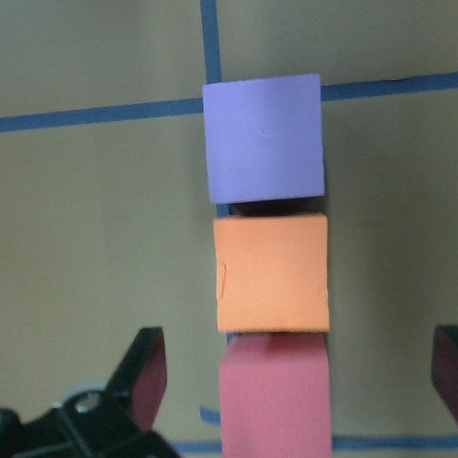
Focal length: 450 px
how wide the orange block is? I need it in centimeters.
approximately 5.2 centimeters
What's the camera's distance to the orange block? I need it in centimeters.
approximately 21.1 centimeters
